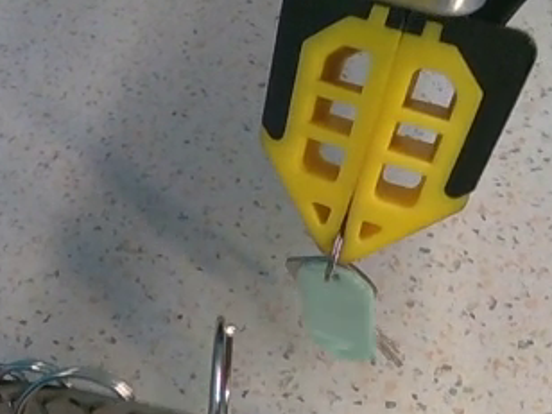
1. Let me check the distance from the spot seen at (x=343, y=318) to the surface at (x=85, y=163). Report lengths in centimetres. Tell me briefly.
Somewhere around 17.1 cm.
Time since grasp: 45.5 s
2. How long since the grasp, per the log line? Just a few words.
45.5 s
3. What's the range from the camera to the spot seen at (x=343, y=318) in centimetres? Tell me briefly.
The spot seen at (x=343, y=318) sits about 19.6 cm away.
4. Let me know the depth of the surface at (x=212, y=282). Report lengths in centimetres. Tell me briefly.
Maybe 27.0 cm.
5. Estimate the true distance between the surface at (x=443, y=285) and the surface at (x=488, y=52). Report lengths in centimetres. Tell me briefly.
They're about 13.1 cm apart.
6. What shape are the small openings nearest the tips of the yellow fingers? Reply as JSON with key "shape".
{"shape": "triangular"}
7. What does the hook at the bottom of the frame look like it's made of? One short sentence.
It looks like shiny metal.
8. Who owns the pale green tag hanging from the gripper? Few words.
Can't tell from the photo.
